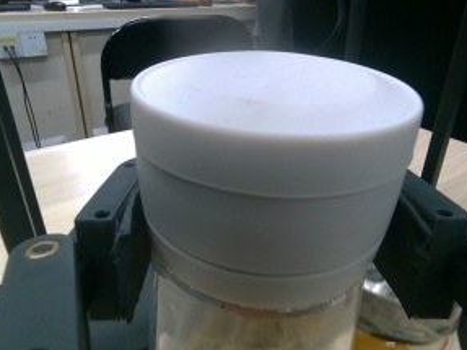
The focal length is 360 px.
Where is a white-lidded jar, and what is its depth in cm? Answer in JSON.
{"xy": [277, 181], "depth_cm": 5.5}
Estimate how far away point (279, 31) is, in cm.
159.9
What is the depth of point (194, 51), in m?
1.084
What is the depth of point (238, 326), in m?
0.073
